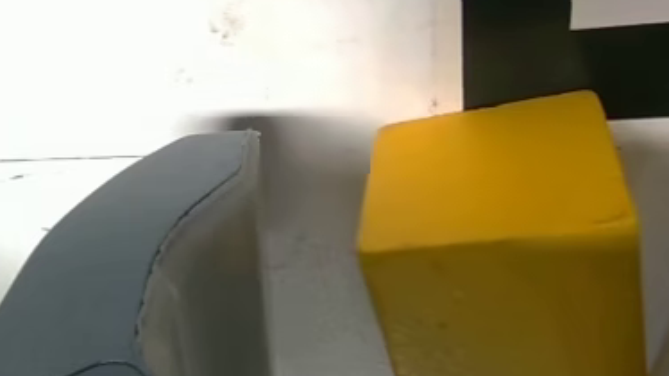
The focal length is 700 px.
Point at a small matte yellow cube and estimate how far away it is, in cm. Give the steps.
Location: (499, 260)
Endpoints: (363, 264), (638, 248)
Size in the image = √((638 - 363)² + (264 - 248)²) = 275 px
Actual size ≈ 3.8 cm
Distance = focal length · actual size / size in the image = 700 · 3.8 / 275 = 9.7 cm
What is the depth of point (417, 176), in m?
0.117
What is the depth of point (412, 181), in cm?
11.7
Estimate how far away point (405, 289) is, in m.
0.107
